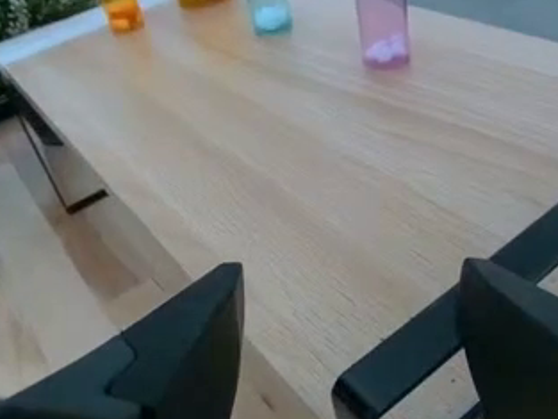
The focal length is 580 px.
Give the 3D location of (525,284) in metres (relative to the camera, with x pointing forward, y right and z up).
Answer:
(0.093, 0.040, -0.012)

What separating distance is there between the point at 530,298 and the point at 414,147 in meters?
0.144

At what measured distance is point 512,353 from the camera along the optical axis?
0.085 metres

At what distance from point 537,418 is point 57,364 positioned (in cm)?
32.5

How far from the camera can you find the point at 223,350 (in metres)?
0.088

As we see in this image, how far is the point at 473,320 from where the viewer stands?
100 millimetres

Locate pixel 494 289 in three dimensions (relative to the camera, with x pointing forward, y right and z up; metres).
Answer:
(0.090, 0.034, -0.013)

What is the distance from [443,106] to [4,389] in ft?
0.957

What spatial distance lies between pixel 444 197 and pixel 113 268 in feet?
0.890

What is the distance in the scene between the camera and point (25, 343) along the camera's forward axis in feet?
1.209

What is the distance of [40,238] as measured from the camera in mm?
446

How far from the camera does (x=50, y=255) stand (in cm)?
42.9

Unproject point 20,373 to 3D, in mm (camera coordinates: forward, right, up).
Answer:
(351, -153, -97)

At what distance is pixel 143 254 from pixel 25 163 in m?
0.201

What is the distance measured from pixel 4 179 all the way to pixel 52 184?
0.182ft

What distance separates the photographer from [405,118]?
24.1 centimetres

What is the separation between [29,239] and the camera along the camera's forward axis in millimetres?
447

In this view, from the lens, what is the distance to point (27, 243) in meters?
0.445
